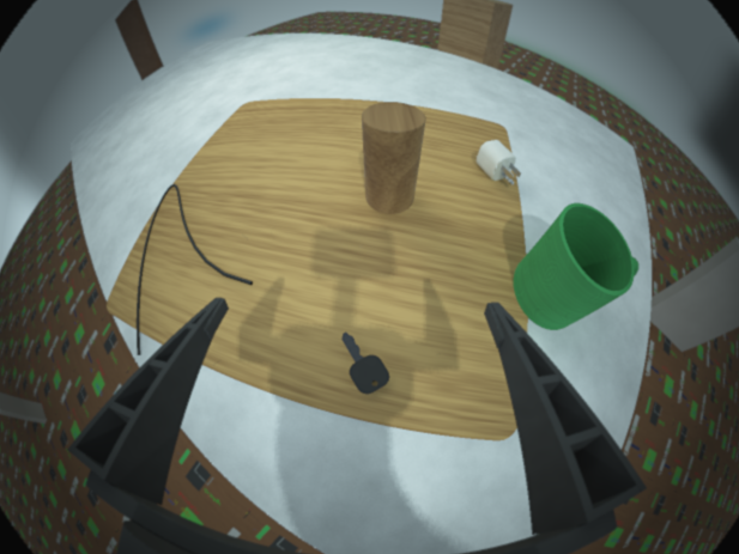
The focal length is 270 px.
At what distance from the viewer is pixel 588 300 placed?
134 mm

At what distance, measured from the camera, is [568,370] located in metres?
0.172

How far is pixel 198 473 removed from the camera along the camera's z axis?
60.9 cm

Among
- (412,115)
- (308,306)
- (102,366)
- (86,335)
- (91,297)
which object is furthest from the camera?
(91,297)

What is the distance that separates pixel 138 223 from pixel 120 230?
40 millimetres

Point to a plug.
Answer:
(497, 162)

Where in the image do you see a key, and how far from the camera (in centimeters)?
(365, 367), 17.8 centimeters

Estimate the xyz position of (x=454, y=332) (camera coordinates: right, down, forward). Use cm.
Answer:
(6.3, 4.1, 19.1)

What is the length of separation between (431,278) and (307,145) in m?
0.215

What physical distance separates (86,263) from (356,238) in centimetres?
186.2

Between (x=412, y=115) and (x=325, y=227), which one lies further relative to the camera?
(x=325, y=227)

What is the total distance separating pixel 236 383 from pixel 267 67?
619 mm

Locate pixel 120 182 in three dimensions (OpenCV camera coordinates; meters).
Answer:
(-0.424, -0.161, 0.304)

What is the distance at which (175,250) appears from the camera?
0.231 m

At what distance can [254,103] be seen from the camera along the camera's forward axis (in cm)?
35.7

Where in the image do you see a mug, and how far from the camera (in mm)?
(561, 279), 144 mm

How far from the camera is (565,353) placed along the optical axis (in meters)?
0.178

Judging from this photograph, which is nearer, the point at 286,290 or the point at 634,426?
the point at 286,290

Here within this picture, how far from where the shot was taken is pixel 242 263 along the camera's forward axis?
8.69 inches

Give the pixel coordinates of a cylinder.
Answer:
[392,154]

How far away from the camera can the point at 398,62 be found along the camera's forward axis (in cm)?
42.0
